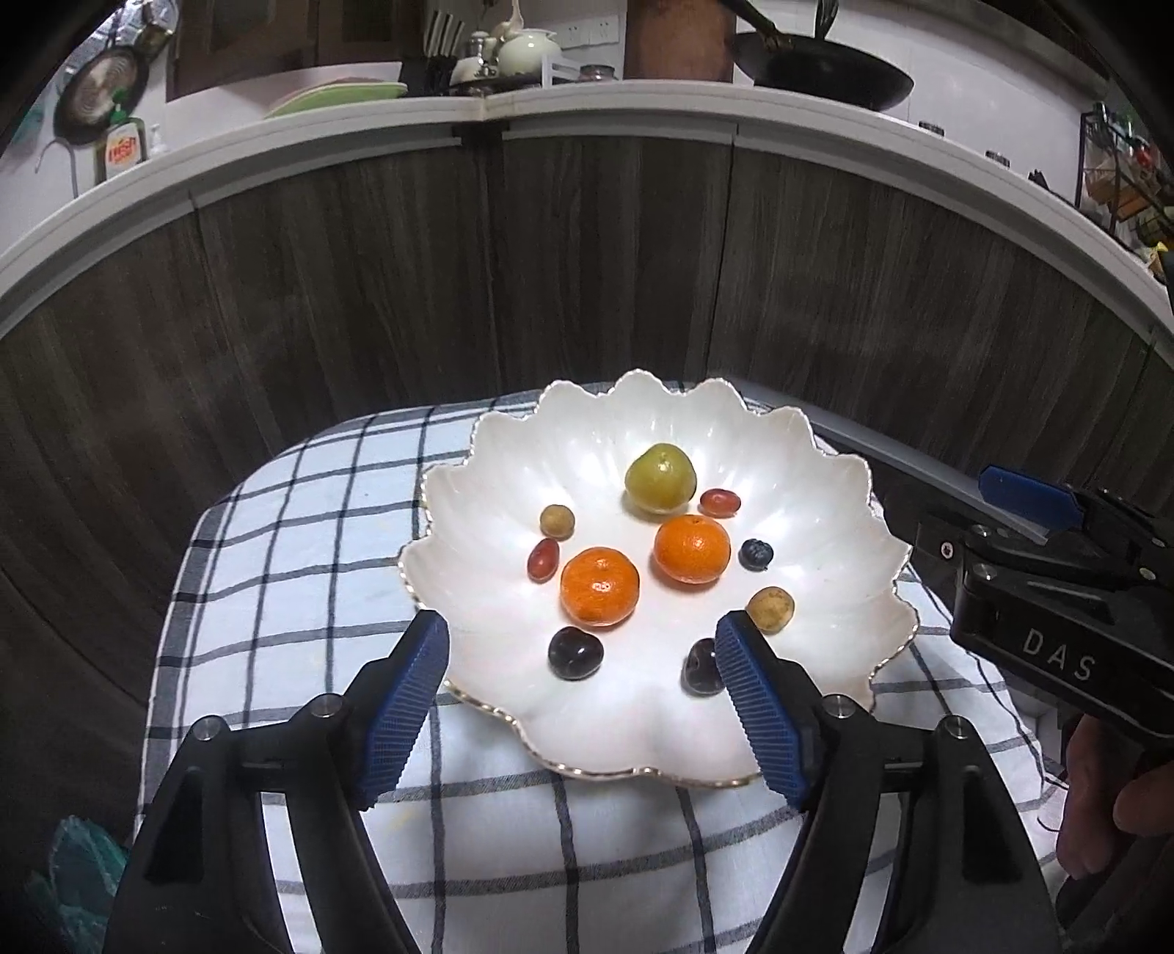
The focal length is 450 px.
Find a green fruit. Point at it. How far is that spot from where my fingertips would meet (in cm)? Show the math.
Where the fingertips would meet: pixel (581, 615), depth ≈ 13.1 cm
Green fruit: pixel (662, 478), depth ≈ 28.5 cm
Ahead = object depth - fingertip depth = 28.5 - 13.1 = 15.4 cm
Right of the fingertips ≈ 5.1 cm
Down from the fingertips ≈ -4.7 cm
Total distance = √(ahead² + right² + down²) = √(15.4² + 5.1² + (-4.7)²) = 16.9 cm
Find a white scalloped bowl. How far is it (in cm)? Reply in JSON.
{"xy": [629, 720], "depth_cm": 20.5}
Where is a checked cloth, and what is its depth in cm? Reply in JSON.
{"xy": [499, 853], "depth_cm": 16.1}
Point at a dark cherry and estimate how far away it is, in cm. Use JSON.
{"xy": [577, 654], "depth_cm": 21.6}
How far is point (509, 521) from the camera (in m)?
0.29
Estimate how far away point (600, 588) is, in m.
0.23
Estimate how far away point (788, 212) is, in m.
0.40
